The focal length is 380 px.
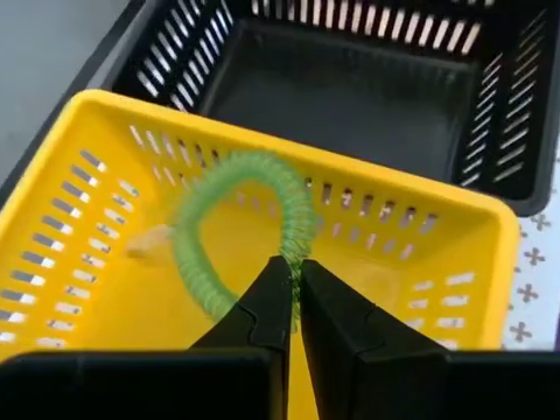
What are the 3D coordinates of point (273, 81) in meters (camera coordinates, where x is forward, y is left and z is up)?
(0.212, 0.004, 0.072)

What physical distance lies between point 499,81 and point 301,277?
0.461ft

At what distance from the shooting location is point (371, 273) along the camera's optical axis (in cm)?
16.6

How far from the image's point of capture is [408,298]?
155 mm

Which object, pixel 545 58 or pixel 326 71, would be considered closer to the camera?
pixel 545 58

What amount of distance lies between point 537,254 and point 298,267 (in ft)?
0.394

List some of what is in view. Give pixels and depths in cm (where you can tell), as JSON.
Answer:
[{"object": "green rubber band", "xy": [258, 167]}, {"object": "yellow basket", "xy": [95, 233], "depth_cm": 16.0}]

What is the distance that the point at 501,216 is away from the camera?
112 mm

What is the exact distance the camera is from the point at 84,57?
1506 mm

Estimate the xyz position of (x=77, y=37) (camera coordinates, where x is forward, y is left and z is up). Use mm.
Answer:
(1544, 855, 726)

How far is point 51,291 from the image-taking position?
5.59 inches

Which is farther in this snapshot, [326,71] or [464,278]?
[326,71]

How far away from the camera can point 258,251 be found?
0.174 m

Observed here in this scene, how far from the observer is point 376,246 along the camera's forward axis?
6.29 inches

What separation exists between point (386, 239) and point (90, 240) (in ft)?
0.406

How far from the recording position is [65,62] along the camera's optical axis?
150.6 centimetres

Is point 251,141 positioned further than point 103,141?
No

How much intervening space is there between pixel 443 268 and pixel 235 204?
0.094m
